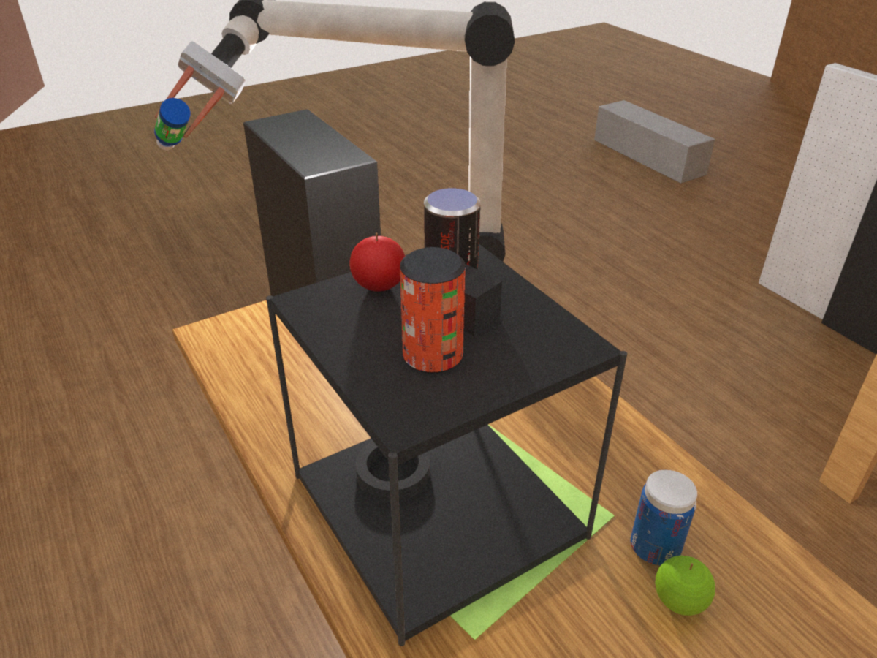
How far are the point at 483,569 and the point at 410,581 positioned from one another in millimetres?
96

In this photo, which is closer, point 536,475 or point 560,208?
point 536,475

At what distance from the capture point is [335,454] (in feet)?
3.661

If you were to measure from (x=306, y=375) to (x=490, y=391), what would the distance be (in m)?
0.596

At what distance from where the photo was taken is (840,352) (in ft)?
9.158

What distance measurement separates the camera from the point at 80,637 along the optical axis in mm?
1857

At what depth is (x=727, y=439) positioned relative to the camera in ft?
7.940

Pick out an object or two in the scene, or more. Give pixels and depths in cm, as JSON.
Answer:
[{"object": "can", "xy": [433, 308], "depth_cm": 73.8}, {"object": "bottle", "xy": [171, 123], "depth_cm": 119.4}]

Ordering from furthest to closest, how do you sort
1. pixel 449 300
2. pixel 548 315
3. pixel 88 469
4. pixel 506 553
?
1. pixel 88 469
2. pixel 506 553
3. pixel 548 315
4. pixel 449 300

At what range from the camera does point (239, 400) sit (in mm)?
1240

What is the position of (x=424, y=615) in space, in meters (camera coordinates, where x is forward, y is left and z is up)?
(0.900, 0.017, -0.350)

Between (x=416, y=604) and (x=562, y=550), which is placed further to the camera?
(x=562, y=550)

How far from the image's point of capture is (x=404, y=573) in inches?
37.33

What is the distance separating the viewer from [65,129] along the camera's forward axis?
179.78 inches

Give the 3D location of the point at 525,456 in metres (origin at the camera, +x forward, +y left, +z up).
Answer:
(1.136, -0.134, -0.196)

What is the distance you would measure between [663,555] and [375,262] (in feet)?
1.743

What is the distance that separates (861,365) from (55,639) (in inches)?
108.43

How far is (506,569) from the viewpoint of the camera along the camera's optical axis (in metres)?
0.953
